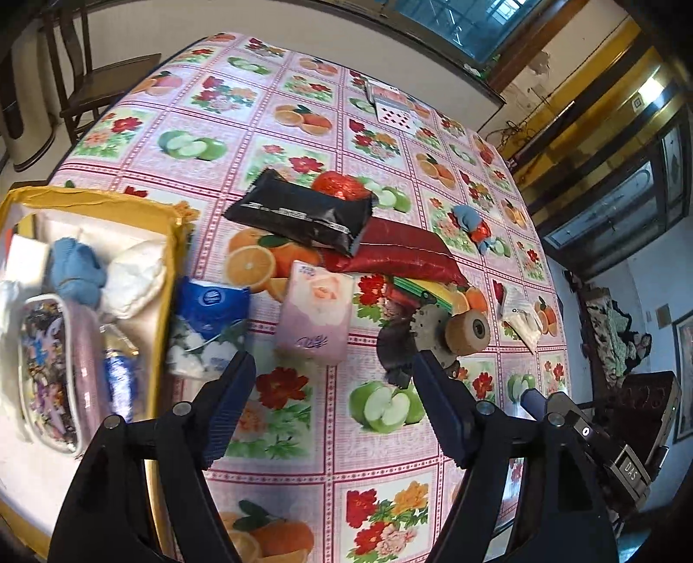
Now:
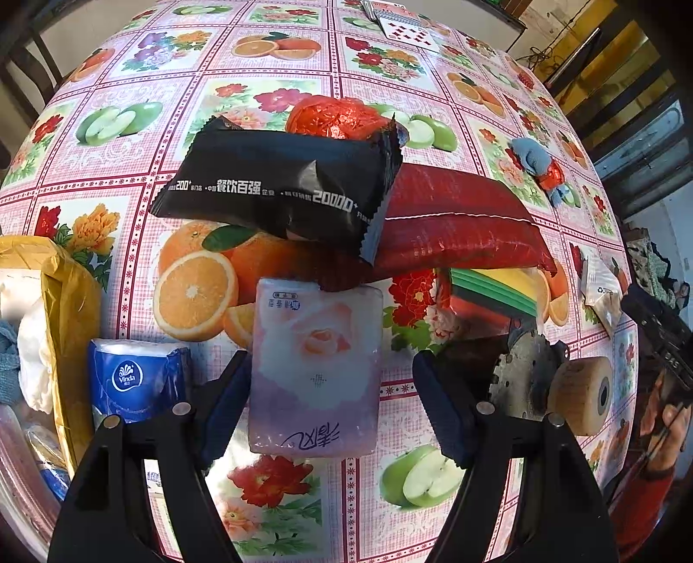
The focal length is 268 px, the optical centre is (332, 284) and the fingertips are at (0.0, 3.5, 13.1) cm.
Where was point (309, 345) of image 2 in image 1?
[317, 293]
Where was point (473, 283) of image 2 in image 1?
[408, 286]
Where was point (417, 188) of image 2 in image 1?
[379, 230]
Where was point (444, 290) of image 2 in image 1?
[389, 288]
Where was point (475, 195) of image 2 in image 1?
[414, 238]
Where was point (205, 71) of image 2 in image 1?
[255, 128]
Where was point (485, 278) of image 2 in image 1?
[417, 286]
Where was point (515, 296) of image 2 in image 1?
[437, 299]
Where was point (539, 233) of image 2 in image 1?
[455, 264]
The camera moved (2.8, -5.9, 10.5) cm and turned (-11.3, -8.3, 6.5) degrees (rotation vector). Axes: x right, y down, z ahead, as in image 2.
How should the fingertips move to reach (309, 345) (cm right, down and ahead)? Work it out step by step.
Match in image 1: (317, 293)
Lens distortion: small
Without the rotation = (317, 293) rotated by (11.3, 8.3, -6.5) degrees = (354, 239)
Disparity in y = 239 - 345 = -106 px
Pixels from centre = 239 - 284 = -45 px
Depth = (focal length * move down - pixels from centre * move ahead) / disparity = (268 * (-5.9) - (-45) * 10.5) / (-106) = (-1581.2 - (-472.5)) / (-106) = -1108.7 / (-106) = 10.5 cm
Right of the camera = (x - centre x) * depth / focal length = (309 - 332) * 10.5 / 268 = -0.9 cm
Down from the camera = (y - centre y) * depth / focal length = (345 - 284) * 10.5 / 268 = 2.4 cm
Offset = (right, down, depth) - fingertips = (-0.9, 2.4, 10.5) - (0.0, 3.5, 13.1) = (-0.9, -1.1, -2.6) cm
Between the fingers? maybe
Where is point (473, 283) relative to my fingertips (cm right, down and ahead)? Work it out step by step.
Match in image 1: (408, 286)
Lens distortion: large, but it mostly cancels out here
Without the rotation = (408, 286) rotated by (11.3, 8.3, -6.5) degrees = (451, 219)
Disparity in y = 219 - 283 = -64 px
Pixels from centre = 219 - 284 = -65 px
Depth = (focal length * move down - pixels from centre * move ahead) / disparity = (268 * (-5.9) - (-65) * 10.5) / (-64) = (-1581.2 - (-682.5)) / (-64) = -898.7 / (-64) = 14.0 cm
Right of the camera: about 8.1 cm
Down from the camera: about 0.0 cm
Offset = (right, down, depth) - fingertips = (8.1, 0.0, 14.0) - (0.0, 3.5, 13.1) = (8.1, -3.5, 0.9) cm
Between the fingers? no
